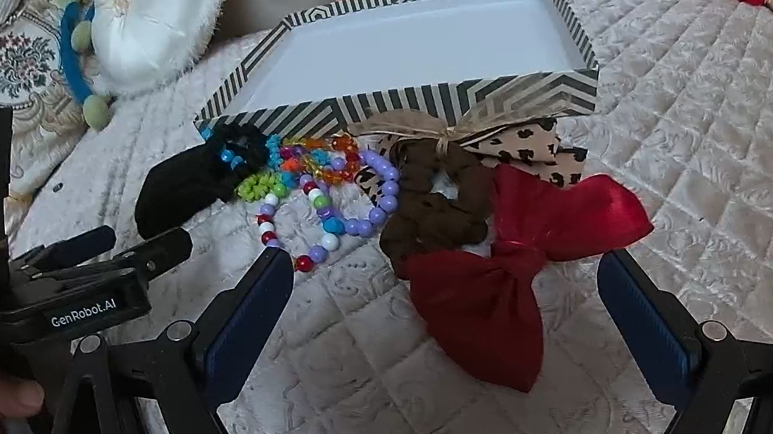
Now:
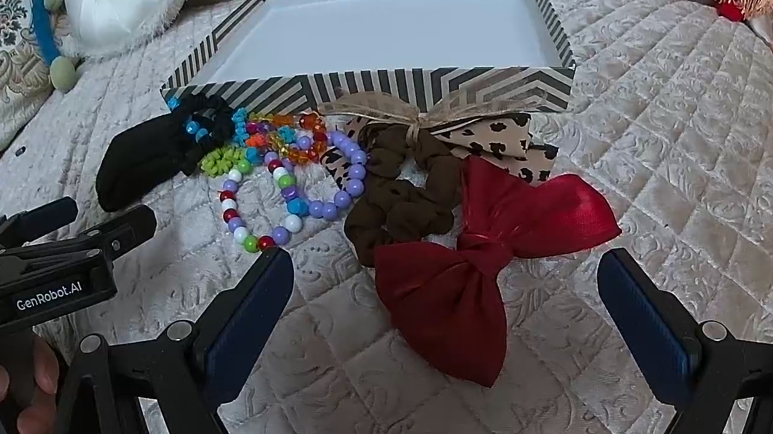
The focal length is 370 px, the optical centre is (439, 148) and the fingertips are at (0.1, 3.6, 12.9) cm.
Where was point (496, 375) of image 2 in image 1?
[533, 380]
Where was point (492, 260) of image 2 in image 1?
[525, 265]
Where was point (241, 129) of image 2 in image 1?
[275, 154]
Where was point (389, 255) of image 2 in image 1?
[420, 265]
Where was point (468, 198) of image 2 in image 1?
[499, 206]
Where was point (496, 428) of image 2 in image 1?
[535, 433]
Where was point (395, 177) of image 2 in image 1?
[428, 190]
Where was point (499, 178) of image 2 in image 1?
[529, 184]
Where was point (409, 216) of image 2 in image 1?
[442, 227]
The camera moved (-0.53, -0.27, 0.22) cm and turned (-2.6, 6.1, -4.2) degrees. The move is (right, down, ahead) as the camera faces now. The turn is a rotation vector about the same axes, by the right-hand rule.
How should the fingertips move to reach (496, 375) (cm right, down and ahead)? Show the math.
Same point in image 1: (533, 380)
Lens distortion: too large to triangulate
Estimated depth ≈ 11.8 cm
Right of the camera ≈ 2.1 cm
Down from the camera ≈ 8.5 cm
From the fingertips = (right, down, depth) - fingertips = (2.1, 8.5, 11.8) - (0.1, 3.6, 12.9) = (2.0, 4.9, -1.1) cm
Between the fingers? no
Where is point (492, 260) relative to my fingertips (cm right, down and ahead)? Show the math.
Same point in image 1: (525, 265)
Lens distortion: too large to triangulate
Estimated depth ≈ 14.6 cm
Right of the camera ≈ 2.2 cm
Down from the camera ≈ 4.6 cm
From the fingertips = (right, down, depth) - fingertips = (2.2, 4.6, 14.6) - (0.1, 3.6, 12.9) = (2.1, 1.0, 1.7) cm
Between the fingers? maybe
